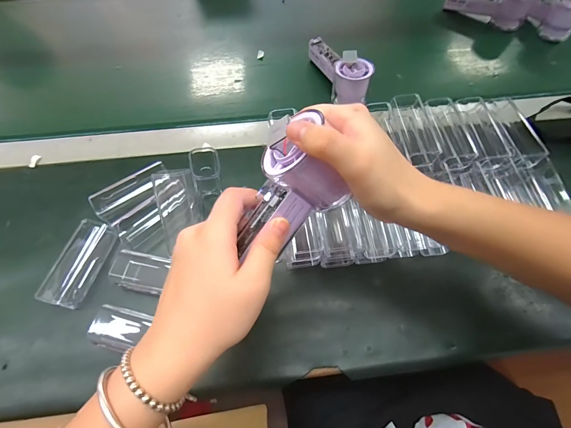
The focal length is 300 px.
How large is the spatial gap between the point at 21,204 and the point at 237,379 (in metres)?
0.363

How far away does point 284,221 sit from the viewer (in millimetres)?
213

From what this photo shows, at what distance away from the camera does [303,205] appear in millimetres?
225

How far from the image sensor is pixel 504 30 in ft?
1.945

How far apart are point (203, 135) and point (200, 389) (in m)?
0.323

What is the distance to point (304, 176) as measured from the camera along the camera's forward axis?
0.691ft

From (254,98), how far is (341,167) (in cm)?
109.1

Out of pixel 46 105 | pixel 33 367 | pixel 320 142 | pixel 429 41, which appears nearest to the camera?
pixel 320 142

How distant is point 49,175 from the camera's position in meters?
0.418

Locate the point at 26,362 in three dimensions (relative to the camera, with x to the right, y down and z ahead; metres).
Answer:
(-0.273, 0.156, 0.319)

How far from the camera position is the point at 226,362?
12.11 inches

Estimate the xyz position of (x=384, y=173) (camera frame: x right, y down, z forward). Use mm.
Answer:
(64, -26, 196)

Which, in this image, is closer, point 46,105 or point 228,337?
point 228,337

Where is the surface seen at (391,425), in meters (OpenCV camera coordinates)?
(0.122, 0.244, 0.349)

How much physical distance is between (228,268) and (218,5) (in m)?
0.847

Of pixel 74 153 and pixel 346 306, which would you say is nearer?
pixel 346 306

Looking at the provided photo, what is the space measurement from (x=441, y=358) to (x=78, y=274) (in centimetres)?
40.4

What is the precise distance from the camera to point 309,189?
0.716 feet

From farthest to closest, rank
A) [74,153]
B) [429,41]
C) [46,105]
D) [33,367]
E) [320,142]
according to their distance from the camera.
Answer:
[46,105]
[429,41]
[74,153]
[33,367]
[320,142]

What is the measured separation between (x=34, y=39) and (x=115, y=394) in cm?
161.7

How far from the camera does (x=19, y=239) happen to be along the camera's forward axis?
1.250ft

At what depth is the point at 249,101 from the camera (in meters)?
1.200

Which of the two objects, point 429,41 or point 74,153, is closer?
point 74,153
